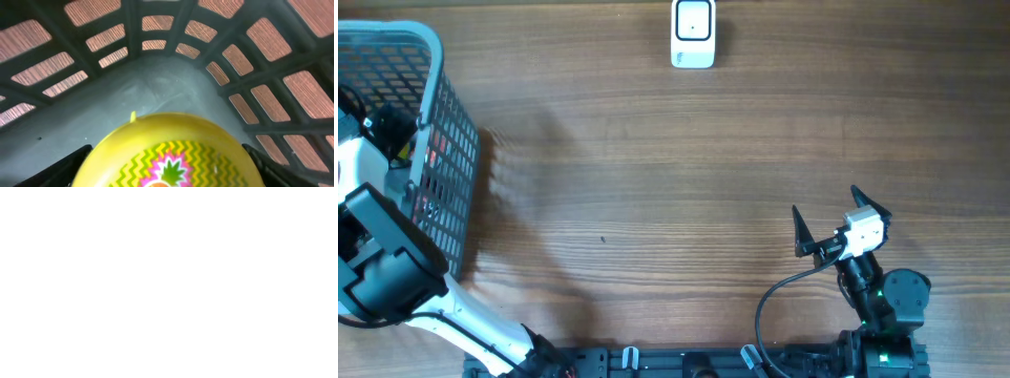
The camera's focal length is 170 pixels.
the basket at column 237, row 77 depth estimate (cm): 11.1
pixel column 279, row 139 vs pixel column 57, row 171 nearer: pixel column 57, row 171
pixel column 124, row 90 / the basket at column 237, row 77 distance (cm): 8.4
